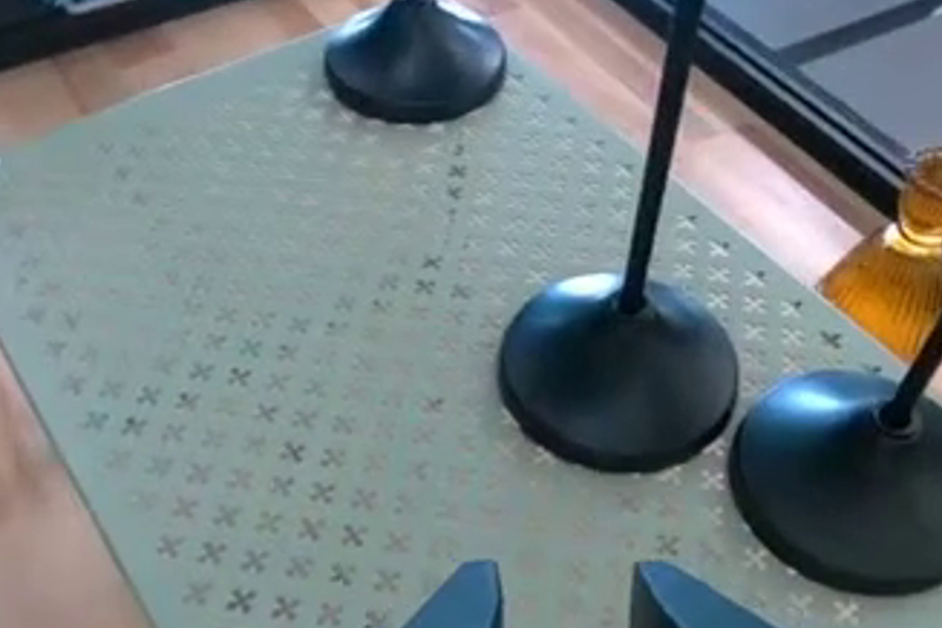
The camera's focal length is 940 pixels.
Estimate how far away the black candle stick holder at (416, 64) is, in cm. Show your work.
Real size ~ 5.6 cm
Opposite edges: (367, 12), (483, 101)
Size in pixels = sqrt((483 - 367)**2 + (101 - 12)**2) = 146 px
Depth = focal length * real size / size in pixels = 940 * 5.6 / 146 = 36.1 cm
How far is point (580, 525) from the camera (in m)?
0.245
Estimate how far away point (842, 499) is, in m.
0.232
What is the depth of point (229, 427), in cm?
26.1
